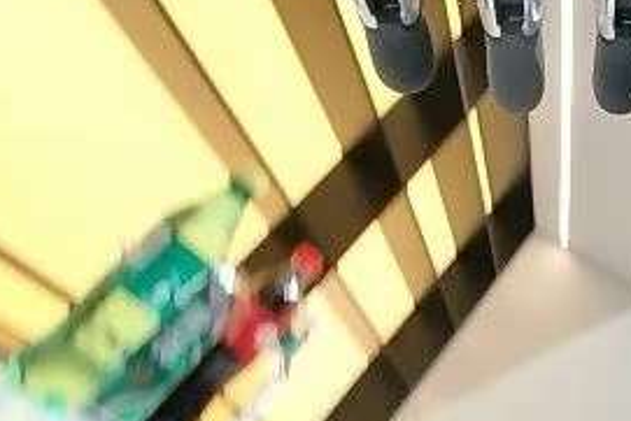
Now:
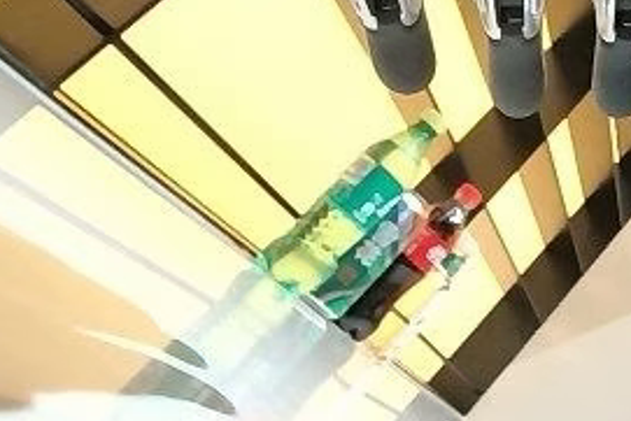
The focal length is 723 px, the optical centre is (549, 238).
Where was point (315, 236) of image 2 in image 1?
[92, 331]
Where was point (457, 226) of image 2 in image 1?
[290, 300]
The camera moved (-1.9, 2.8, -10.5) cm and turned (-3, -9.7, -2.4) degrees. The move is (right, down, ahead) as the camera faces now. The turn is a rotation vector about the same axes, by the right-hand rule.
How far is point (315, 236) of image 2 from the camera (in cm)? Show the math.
Match in image 1: (92, 331)
Lens distortion: small
With the camera's turn undone = (92, 331) rotated by (3, 9.7, 2.4) degrees = (247, 271)
Parallax in x = 247 − 315 = -68 px
Pixels from centre = 247 − 549 = -302 px
Depth = (focal length × move right − pixels from centre × move ahead) / parallax = (723 × (-1.9) − (-302) × (-10.5)) / (-68) = (-1373.7 − 3171) / (-68) = -4544.7 / (-68) = 66.8 cm
